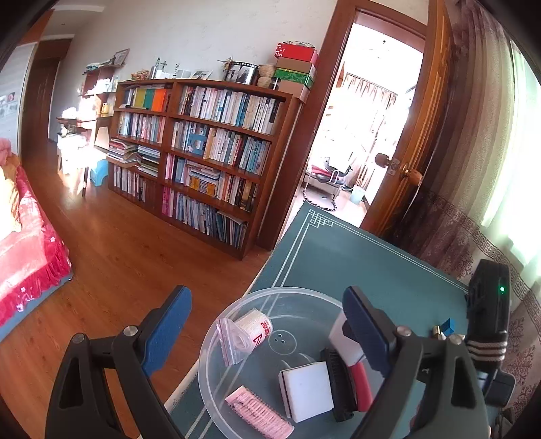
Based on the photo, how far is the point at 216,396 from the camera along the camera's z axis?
0.15 meters

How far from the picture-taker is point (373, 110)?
3.10 metres

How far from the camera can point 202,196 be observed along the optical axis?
134.9cm

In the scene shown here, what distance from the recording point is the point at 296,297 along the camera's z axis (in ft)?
0.87

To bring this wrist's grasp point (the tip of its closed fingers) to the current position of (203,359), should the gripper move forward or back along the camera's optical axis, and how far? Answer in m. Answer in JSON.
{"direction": "forward", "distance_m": 0.031}

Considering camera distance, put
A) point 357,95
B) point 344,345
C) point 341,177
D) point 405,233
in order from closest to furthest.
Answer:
point 344,345
point 405,233
point 341,177
point 357,95

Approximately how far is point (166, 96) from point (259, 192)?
1035 mm

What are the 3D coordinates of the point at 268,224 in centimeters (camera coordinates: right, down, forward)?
(1.1, -4.9, 148.3)

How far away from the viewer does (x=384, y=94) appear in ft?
10.11

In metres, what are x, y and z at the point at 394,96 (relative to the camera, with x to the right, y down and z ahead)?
(2.623, -2.768, 2.992)

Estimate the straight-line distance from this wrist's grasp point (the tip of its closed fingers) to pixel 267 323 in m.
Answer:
0.10

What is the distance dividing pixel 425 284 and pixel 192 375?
57.0cm

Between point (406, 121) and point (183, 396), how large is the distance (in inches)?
30.83

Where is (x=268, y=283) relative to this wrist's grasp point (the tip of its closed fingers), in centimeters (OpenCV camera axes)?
(0.3, 4.7, 18.5)

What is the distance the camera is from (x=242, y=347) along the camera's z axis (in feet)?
0.63

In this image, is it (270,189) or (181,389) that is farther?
(270,189)

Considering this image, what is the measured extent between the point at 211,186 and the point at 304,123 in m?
0.72

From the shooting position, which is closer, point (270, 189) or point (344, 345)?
point (344, 345)

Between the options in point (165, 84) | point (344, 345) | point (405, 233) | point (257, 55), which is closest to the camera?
point (344, 345)

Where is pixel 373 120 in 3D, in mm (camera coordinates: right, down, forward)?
(2023, -2106, 3168)

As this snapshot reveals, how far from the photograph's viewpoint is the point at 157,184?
4.707 feet

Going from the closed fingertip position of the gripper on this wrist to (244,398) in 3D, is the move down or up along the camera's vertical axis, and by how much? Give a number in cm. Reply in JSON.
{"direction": "down", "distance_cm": 11.8}

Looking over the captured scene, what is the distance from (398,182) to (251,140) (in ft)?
2.74

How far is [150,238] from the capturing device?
129.2cm

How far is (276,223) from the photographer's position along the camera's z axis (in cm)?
146.3

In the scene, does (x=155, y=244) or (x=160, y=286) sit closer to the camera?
(x=160, y=286)

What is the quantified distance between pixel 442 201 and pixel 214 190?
1.30 metres
